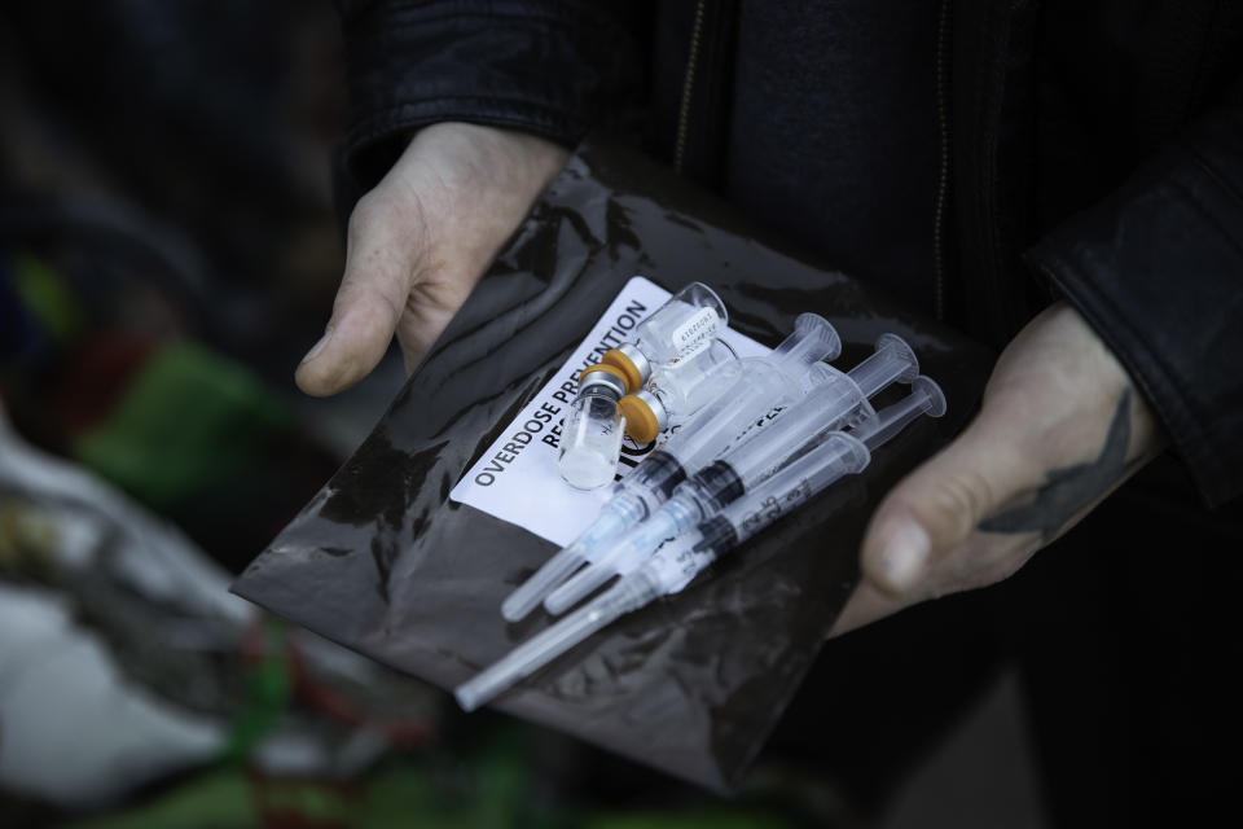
I'm curious how wide the crinkled plastic bag at column 471, row 556 is.
1. 8.6 cm 2. 22.0 cm 3. 13.8 cm
3
The length of the syringe at column 702, row 548 is what?
1. 8.0 cm 2. 31.0 cm 3. 19.7 cm 4. 12.6 cm
4
Find the true width of the vial with white label at column 668, row 333.
1. 1.2 cm 2. 2.5 cm
1
Determine the distance from the white label card at column 537, row 434 to the crinkled plastic bag at column 471, row 556.
1. 3.7 cm 2. 2.4 cm
1
